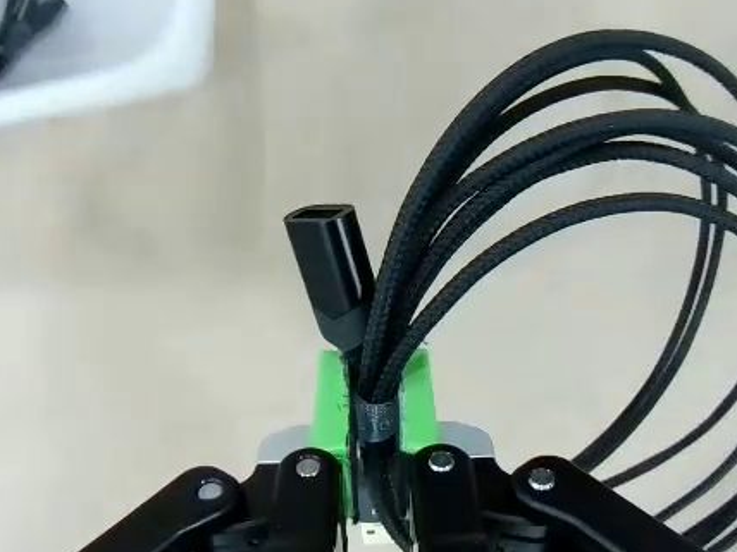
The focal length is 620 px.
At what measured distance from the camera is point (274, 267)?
36.5 cm

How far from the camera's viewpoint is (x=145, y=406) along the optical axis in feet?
1.23

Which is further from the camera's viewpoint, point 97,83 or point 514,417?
point 514,417

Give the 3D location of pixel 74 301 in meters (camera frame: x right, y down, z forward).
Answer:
(-0.185, 0.018, 0.365)

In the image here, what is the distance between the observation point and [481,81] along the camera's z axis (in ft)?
1.16

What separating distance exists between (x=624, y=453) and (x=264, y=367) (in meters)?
0.24

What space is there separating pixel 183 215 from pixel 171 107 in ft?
0.22

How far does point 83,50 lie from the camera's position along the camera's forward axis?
1.113 feet

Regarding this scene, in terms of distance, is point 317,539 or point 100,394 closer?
point 317,539

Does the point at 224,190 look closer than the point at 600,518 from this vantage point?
No

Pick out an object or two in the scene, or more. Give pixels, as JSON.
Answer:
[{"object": "coiled black cable", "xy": [637, 246]}]

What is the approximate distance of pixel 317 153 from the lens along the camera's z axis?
0.36 metres

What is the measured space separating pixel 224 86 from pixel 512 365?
0.793 feet

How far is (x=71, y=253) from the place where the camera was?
36.1 centimetres

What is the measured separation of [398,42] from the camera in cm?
34.9

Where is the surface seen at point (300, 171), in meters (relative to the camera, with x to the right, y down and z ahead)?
(-0.040, -0.061, 0.358)

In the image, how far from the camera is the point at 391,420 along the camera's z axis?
5.54 inches

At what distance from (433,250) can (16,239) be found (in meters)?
0.33
